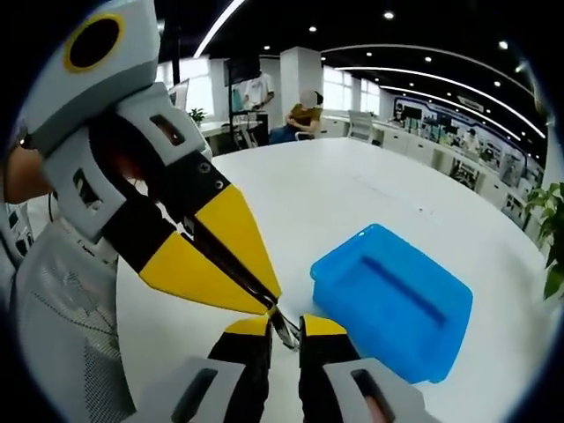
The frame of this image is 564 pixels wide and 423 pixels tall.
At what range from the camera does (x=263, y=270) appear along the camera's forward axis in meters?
0.07

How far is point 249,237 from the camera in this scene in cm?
6.6

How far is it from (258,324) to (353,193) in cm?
37.4

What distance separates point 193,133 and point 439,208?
52.4cm

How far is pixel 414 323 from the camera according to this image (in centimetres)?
14.9

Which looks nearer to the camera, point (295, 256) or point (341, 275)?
point (341, 275)

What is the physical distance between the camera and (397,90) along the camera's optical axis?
3719 millimetres

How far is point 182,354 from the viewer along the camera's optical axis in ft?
0.42

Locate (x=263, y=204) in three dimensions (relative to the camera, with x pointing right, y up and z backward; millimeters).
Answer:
(-39, 34, -354)

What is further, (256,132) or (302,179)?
(256,132)

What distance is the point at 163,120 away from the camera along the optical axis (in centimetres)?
6.4

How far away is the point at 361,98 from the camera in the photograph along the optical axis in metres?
3.96

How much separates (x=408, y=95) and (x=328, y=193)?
599.7 cm

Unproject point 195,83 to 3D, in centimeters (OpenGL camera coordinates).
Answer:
(-181.7, 284.6, -266.7)

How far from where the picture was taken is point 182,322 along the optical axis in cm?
16.0

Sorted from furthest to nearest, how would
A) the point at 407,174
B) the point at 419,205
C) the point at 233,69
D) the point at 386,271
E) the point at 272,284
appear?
the point at 233,69 > the point at 407,174 > the point at 419,205 > the point at 386,271 > the point at 272,284

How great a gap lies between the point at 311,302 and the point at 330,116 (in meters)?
3.35
